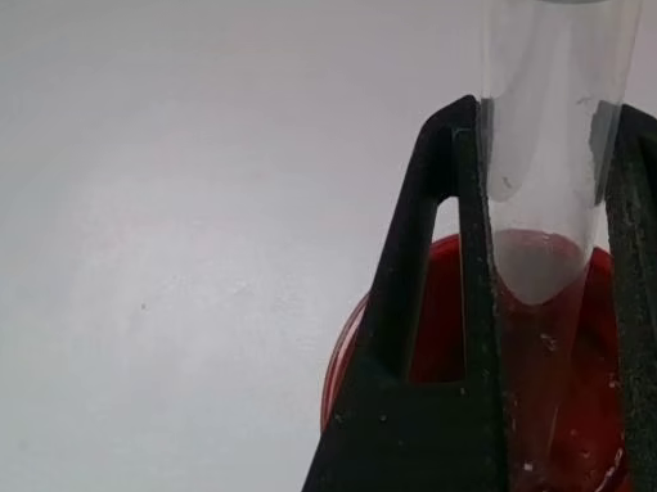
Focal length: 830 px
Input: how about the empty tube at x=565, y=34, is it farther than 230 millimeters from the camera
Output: no
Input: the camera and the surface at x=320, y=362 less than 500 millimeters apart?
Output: yes
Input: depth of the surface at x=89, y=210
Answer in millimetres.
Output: That's 321 millimeters.
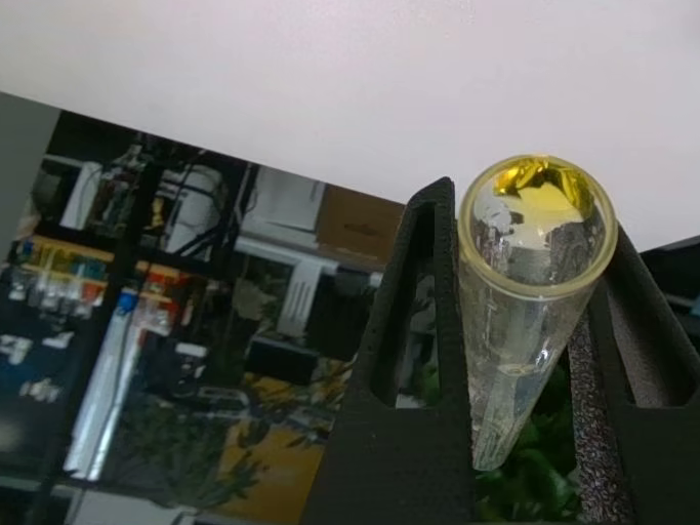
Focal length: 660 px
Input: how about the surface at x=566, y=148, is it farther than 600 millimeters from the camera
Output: no
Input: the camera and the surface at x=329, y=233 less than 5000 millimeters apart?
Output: yes
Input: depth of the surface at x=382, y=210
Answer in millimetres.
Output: That's 2530 millimeters.
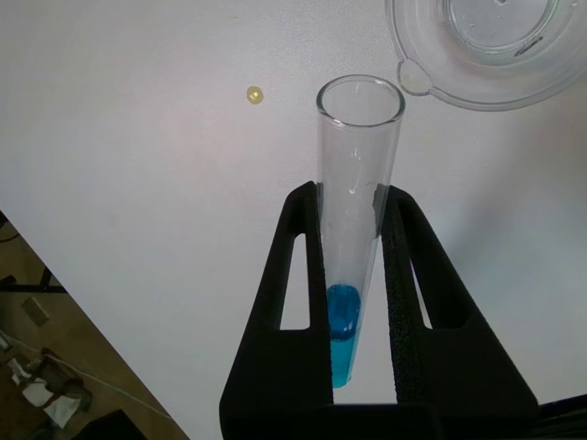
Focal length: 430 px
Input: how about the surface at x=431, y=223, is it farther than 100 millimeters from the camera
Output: yes
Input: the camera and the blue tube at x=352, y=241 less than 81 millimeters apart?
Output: no
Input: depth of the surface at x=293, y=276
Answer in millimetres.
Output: That's 301 millimeters.
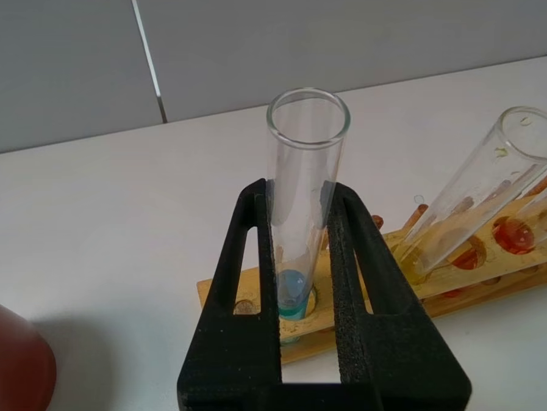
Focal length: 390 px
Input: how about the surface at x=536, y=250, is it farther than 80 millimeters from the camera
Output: yes
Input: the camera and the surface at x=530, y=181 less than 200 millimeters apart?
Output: yes
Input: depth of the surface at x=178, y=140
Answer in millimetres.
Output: That's 337 millimeters.
